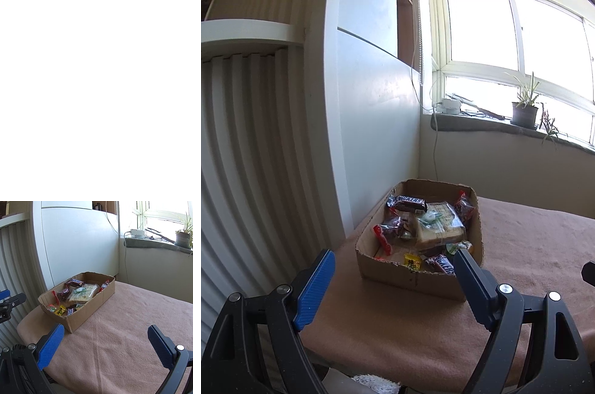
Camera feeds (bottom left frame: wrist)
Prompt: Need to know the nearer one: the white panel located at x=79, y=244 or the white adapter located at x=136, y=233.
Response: The white panel

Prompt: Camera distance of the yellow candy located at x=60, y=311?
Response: 12.6 in

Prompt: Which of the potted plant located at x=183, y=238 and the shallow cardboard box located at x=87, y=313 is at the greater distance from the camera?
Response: The potted plant

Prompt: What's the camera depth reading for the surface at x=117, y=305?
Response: 13.6 in

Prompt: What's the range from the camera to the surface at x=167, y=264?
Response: 23.1 in

